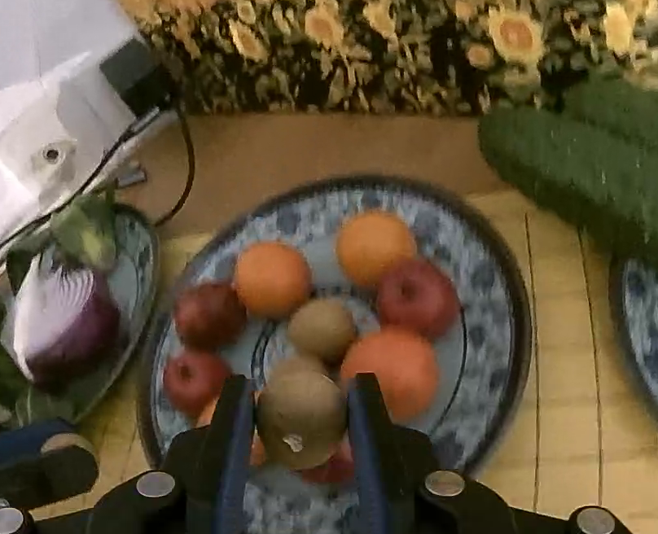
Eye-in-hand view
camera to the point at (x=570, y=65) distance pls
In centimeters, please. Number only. 21.3
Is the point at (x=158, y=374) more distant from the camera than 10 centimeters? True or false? True
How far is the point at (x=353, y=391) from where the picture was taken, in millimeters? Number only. 115
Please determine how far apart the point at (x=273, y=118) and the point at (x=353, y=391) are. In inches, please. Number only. 11.1
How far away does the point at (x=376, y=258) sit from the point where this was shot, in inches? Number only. 7.9
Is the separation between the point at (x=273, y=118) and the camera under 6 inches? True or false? False
